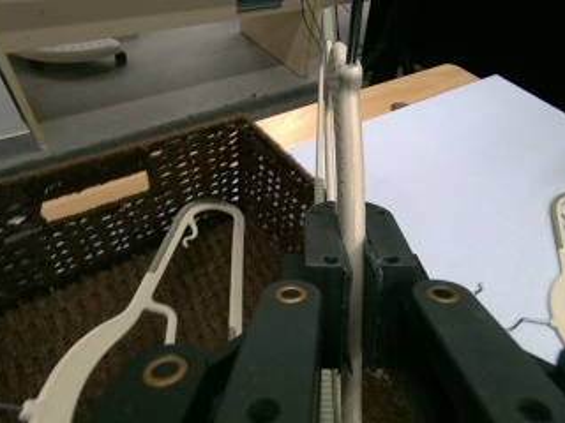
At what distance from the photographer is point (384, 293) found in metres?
0.078

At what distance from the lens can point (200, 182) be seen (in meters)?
0.365

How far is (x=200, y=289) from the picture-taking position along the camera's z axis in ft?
1.138

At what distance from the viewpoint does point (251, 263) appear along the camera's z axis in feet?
1.211

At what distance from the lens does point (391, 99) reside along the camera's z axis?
2.142ft

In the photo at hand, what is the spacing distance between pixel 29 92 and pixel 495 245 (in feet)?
5.732

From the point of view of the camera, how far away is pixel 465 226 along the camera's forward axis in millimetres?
437

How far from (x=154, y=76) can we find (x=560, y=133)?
1.590 metres

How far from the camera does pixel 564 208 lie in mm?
476

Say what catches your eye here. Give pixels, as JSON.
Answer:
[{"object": "cream hanger", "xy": [346, 159]}]

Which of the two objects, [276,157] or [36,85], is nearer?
[276,157]

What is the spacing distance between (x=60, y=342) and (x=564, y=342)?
439 mm

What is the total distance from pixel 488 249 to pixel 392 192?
12.6 cm

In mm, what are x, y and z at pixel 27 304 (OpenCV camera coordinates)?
(-208, 76, 324)

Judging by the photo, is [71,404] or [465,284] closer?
[71,404]

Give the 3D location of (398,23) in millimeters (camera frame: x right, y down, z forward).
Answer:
(463, -751, 1498)

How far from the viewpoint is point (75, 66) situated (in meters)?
1.718
